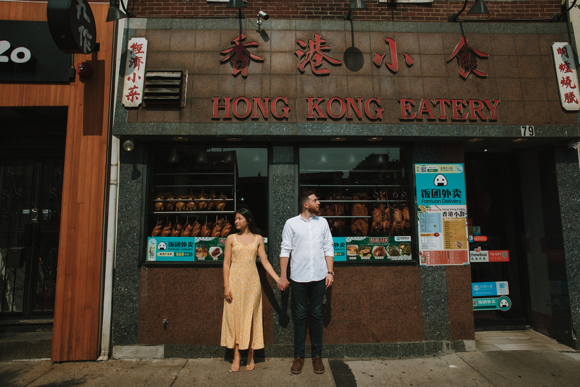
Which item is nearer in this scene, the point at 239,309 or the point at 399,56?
the point at 239,309

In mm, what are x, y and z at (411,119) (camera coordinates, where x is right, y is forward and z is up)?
(1856, 4543, 1120)

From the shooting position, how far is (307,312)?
4.14 meters

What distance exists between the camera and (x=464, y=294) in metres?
4.53

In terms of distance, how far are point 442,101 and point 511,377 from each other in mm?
3834

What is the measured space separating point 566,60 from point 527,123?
1.31 meters

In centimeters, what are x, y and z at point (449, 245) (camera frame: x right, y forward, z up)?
(247, 461, -81)

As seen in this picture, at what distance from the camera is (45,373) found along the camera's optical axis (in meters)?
3.90

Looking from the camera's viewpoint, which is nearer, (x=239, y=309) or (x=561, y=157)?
(x=239, y=309)

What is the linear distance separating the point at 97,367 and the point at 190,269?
1709 millimetres

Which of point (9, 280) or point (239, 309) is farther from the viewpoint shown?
point (9, 280)

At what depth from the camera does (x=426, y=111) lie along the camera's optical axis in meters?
4.56

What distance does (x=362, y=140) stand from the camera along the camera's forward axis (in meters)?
4.73

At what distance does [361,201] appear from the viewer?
194 inches

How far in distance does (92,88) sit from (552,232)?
25.1 feet

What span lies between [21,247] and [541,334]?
28.9 feet

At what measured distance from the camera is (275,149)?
4.66m

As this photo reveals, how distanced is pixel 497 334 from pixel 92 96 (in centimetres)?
767

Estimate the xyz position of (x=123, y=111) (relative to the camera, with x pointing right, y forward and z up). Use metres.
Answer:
(-2.51, 4.49, 1.23)

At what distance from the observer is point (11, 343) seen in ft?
14.1

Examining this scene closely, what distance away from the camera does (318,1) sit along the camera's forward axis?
498cm
